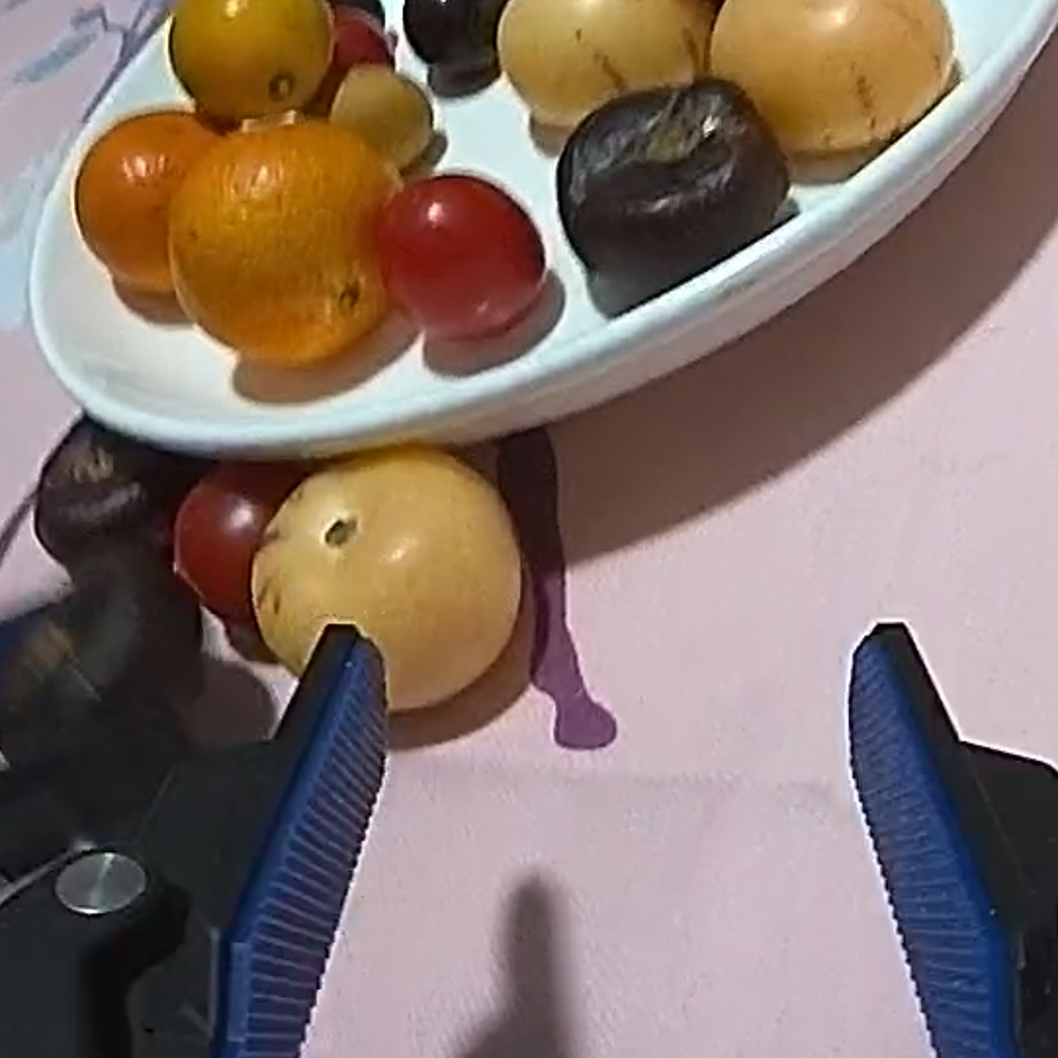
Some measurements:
The red tomato at (468,266) width? 2.7 cm.
The yellow-orange round fruit at (272,223) to the dark fruit at (673,178), how far? 7.1 cm.
